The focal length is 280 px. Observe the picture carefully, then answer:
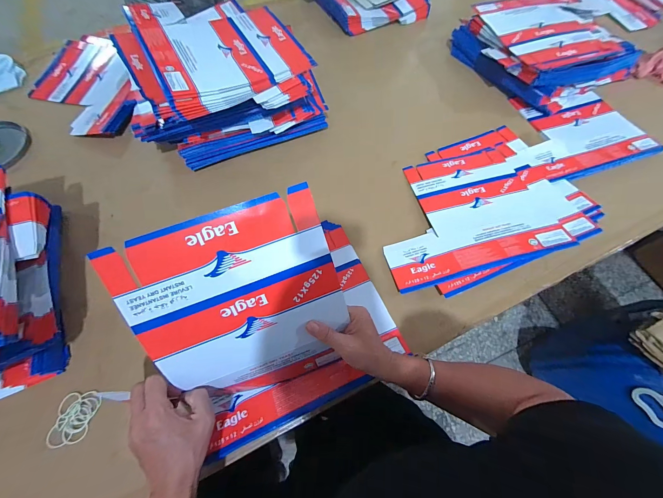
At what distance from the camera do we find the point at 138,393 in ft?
1.087

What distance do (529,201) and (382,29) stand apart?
2.469 ft

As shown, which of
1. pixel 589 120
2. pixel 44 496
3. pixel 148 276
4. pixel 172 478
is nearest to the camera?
pixel 172 478

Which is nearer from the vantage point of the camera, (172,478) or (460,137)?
(172,478)

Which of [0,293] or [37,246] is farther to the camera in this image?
[37,246]

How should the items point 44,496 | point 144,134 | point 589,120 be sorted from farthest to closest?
point 589,120 > point 144,134 > point 44,496

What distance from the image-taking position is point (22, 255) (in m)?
0.434

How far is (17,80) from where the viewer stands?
797 millimetres

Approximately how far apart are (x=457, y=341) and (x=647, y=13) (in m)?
1.378

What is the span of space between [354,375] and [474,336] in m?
1.004

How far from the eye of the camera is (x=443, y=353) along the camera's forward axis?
3.896 feet

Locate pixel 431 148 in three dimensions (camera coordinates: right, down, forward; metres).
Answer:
(0.255, -0.257, 0.717)

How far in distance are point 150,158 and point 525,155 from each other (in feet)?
2.959

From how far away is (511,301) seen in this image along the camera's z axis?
1.768 ft

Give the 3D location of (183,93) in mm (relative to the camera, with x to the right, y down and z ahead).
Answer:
(-271, -285, 516)

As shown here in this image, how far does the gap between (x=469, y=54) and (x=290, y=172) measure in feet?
2.224

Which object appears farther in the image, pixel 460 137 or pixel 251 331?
pixel 460 137

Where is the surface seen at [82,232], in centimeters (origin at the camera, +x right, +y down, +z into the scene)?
(-51.3, -3.4, 57.8)

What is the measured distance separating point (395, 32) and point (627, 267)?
154.8 centimetres

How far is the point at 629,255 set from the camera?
1380 mm

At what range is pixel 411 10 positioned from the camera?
0.941m

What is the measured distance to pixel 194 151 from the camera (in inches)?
25.43

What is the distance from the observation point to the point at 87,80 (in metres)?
0.815
